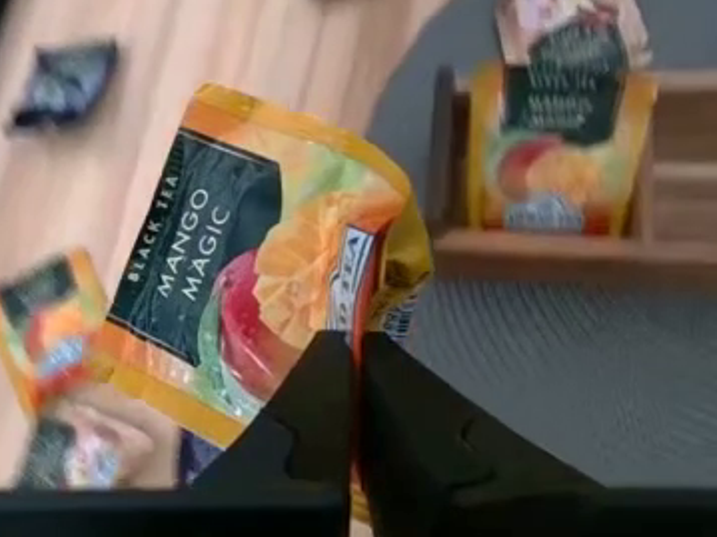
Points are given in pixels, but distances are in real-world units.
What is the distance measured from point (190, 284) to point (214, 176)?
0.021m

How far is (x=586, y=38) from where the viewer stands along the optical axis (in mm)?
325

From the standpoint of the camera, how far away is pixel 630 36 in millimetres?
323

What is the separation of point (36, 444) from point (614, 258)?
289mm

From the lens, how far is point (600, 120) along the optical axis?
260mm

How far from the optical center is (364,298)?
105 millimetres

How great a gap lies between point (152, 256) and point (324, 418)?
0.215 feet

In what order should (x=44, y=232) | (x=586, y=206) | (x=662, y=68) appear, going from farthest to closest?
1. (x=44, y=232)
2. (x=662, y=68)
3. (x=586, y=206)

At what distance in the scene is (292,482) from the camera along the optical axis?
2.37 inches

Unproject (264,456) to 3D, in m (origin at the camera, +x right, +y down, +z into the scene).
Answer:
(-0.010, 0.019, 0.065)

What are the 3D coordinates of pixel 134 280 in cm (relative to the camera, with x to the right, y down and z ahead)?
(-4.5, 0.2, 12.5)

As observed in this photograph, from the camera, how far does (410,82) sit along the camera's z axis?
13.48 inches

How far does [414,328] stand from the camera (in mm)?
307

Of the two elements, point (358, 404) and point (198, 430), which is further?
point (198, 430)

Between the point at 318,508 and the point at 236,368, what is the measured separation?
0.273 ft

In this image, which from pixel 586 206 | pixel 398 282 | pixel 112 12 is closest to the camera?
pixel 398 282

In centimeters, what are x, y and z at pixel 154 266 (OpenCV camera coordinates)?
(-4.0, 0.0, 12.3)

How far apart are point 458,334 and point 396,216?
0.203 m

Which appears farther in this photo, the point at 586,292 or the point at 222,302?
the point at 586,292

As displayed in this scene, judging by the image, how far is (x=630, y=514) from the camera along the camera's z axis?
0.036 m

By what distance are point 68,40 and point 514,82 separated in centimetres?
29.3

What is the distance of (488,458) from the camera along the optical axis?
66mm

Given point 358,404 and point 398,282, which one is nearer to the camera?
point 358,404
